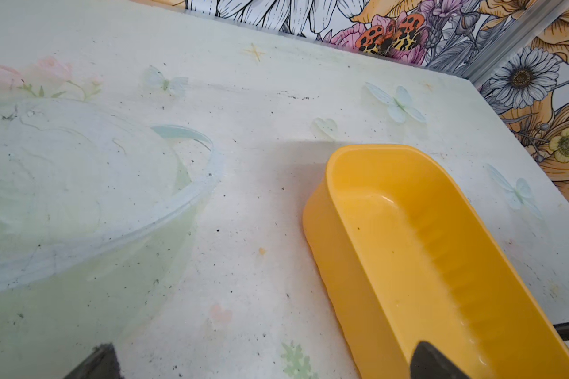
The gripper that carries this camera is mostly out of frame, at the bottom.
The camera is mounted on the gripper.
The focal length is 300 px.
Lining my fingers up with the bin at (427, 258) takes a sideways move of 16.6 centimetres to the right.
In the pointing direction, the distance still to close between the jaws and the bin is 18.8 centimetres.
